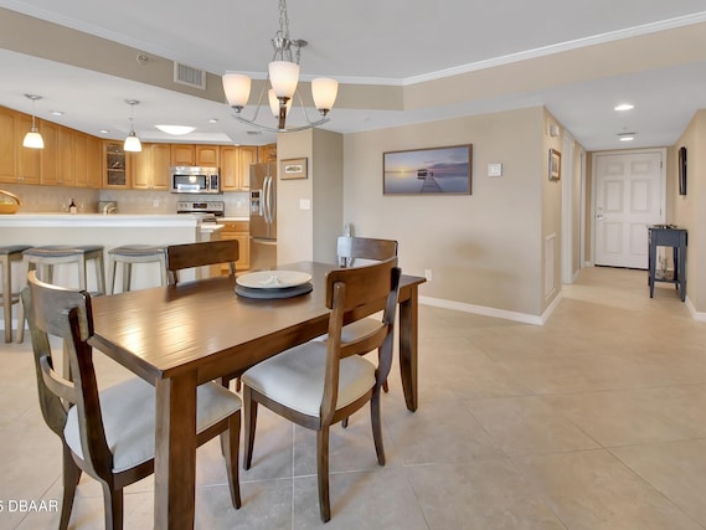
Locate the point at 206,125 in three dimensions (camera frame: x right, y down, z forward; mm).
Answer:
(-1770, -1680, 5102)

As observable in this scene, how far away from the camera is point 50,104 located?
4216 mm

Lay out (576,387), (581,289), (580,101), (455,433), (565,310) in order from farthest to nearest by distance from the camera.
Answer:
(581,289), (565,310), (580,101), (576,387), (455,433)

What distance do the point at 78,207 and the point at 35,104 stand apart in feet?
7.05

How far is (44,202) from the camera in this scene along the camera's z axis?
17.8 feet

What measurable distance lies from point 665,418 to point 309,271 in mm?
2101

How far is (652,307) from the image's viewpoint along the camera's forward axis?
4.68 m

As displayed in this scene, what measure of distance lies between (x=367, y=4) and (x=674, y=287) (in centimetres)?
564

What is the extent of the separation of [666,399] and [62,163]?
22.0 ft

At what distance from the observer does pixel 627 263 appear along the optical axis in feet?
23.9

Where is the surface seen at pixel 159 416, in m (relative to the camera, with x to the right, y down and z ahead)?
(-0.53, 0.41, 1.16)

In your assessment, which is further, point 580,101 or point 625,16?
point 580,101

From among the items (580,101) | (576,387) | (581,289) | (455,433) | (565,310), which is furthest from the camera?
(581,289)

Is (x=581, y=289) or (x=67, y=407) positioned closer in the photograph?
(x=67, y=407)

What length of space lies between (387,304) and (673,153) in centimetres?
706

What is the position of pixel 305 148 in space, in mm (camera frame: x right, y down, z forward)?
(-564, -1394, 5042)

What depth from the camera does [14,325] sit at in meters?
3.72

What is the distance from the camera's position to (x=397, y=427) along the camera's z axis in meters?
2.16

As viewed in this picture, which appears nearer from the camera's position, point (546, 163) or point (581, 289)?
point (546, 163)

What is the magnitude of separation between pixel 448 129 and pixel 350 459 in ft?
12.0

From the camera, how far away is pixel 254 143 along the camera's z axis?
20.7 feet

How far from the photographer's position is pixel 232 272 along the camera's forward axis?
2530mm

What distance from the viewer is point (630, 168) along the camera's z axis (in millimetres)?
7019
